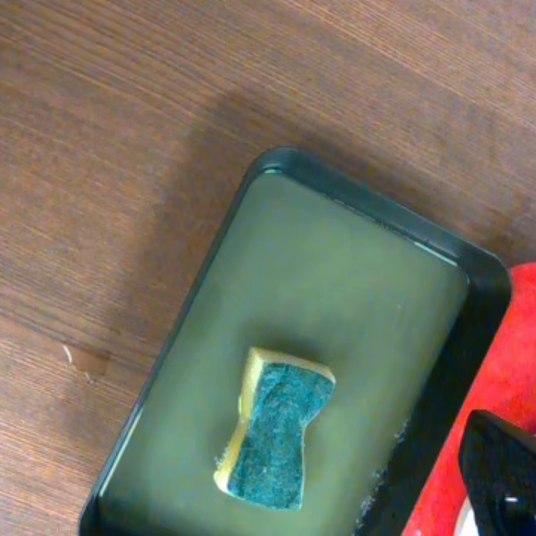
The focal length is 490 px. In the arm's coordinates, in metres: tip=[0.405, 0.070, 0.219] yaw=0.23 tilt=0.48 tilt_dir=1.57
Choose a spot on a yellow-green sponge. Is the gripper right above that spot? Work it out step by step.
Yellow-green sponge: pixel (286, 384)
Spot straight below the gripper: (185, 323)
Error right in the picture ≈ 0.062 m
Error up in the picture ≈ -0.037 m
Picture right, in the arm's axes = (cos(yaw), sin(yaw)) = (cos(0.23), sin(0.23)) = (0.974, 0.228)
Picture up, in the arm's axes = (-sin(yaw), cos(yaw)) = (-0.228, 0.974)
Move = error right × picture right + error up × picture up = 0.062 × (0.974, 0.228) + (-0.037) × (-0.228, 0.974) = (0.069, -0.022) m
Target = tip + move = (0.405, 0.070) + (0.069, -0.022) = (0.474, 0.048) m
Distance to move = √(0.069² + (-0.022)²) = 0.072 m
Lined up (within 0.02 m)? 0.072 ≥ 0.02, so no
